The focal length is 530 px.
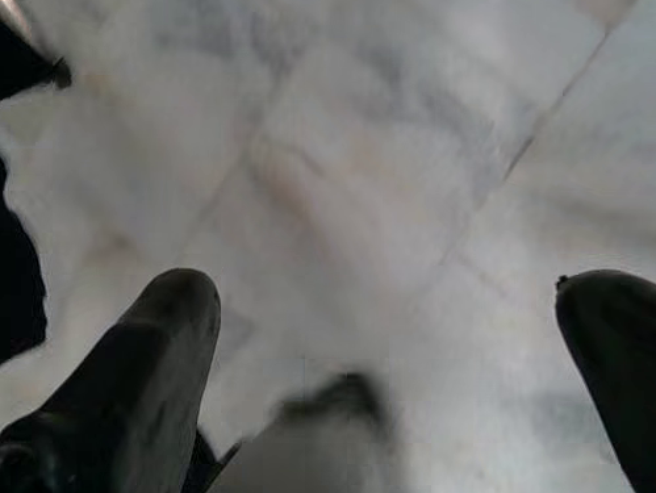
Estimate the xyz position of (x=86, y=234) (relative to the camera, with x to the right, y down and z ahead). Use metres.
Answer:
(-0.319, -0.016, 0.684)

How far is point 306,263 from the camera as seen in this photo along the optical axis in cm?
62.8

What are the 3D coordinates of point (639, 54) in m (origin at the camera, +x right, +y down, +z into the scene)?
(0.337, -0.208, 0.585)

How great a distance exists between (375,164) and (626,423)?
553 mm

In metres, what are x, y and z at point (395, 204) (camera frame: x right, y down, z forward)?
(0.077, -0.049, 0.616)

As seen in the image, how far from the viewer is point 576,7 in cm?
59.7

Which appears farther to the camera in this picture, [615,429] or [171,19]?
[171,19]

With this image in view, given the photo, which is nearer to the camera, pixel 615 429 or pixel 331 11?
pixel 615 429

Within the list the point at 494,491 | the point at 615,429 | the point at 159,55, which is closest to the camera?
the point at 615,429

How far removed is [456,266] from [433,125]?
0.164 m

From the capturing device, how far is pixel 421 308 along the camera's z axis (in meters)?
0.605

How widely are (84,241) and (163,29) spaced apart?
0.296m

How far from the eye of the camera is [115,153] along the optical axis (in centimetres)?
68.5

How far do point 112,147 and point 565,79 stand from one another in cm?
55.8

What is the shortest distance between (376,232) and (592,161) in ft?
0.805

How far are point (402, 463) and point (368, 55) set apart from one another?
1.545 feet

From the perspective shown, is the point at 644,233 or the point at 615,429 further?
the point at 644,233

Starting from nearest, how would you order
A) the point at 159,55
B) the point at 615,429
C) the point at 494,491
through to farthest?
the point at 615,429
the point at 494,491
the point at 159,55

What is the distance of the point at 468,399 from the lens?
0.586m

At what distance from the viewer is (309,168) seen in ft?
2.082

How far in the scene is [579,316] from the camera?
0.314 feet

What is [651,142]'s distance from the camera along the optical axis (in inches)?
22.77

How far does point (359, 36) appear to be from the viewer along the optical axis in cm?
63.4
